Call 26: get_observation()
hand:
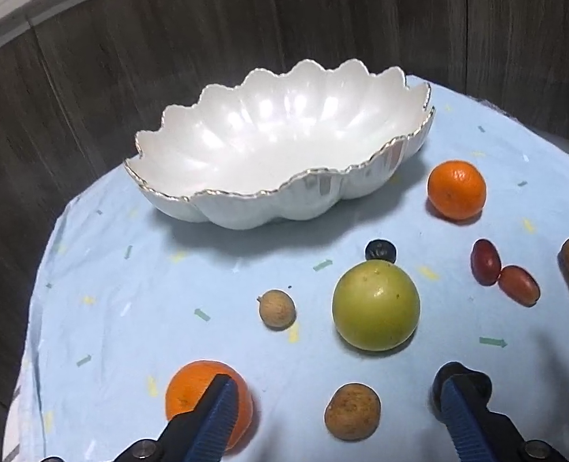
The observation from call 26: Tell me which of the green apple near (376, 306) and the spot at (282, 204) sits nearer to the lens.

The green apple near (376, 306), by the look of it.

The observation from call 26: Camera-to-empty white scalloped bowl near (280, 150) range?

37.4 centimeters or so.

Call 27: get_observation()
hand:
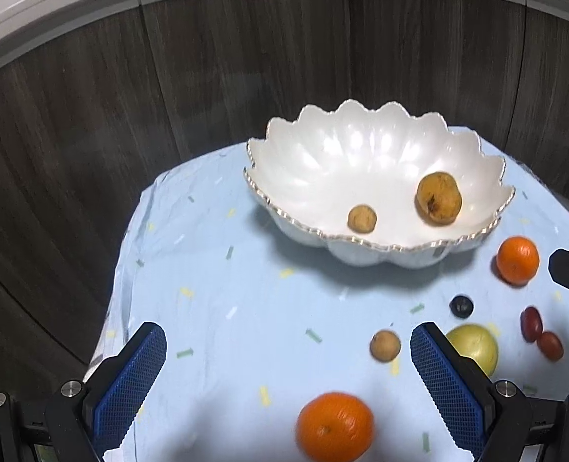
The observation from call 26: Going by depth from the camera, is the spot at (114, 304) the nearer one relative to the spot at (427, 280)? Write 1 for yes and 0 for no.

0

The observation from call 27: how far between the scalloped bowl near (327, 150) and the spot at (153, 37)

Best guess: 30.8 centimeters.

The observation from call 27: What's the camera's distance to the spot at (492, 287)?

Somewhere near 23.1 centimeters.

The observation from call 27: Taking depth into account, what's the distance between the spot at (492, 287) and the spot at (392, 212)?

Roughly 13.2 centimeters in a straight line.

